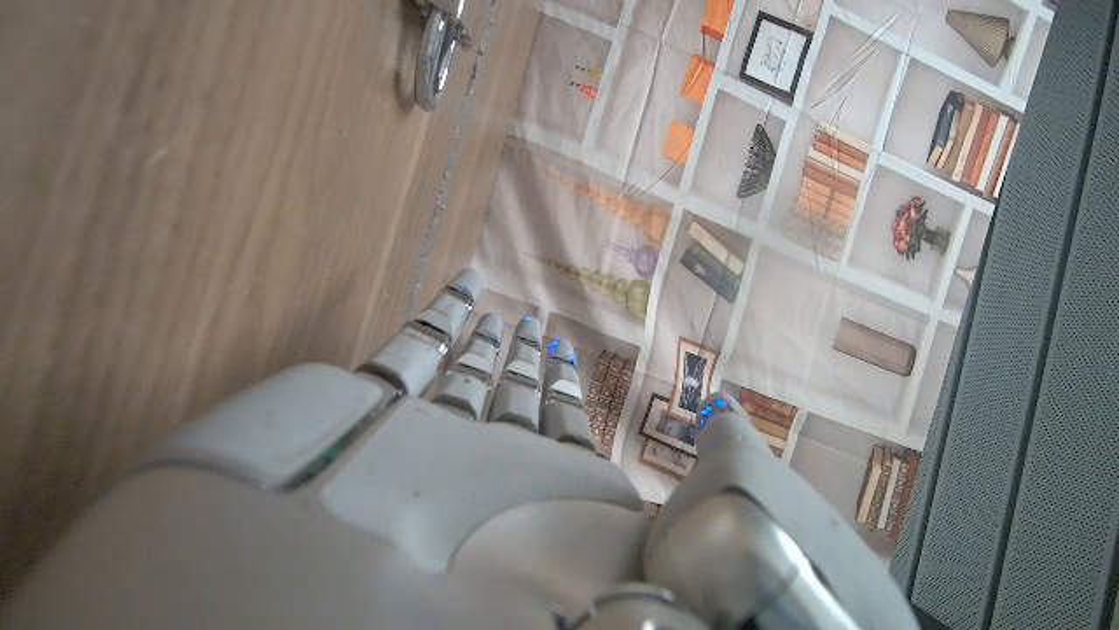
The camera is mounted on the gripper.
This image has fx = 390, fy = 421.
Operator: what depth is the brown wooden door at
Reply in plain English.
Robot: The brown wooden door sits about 9.7 cm away.
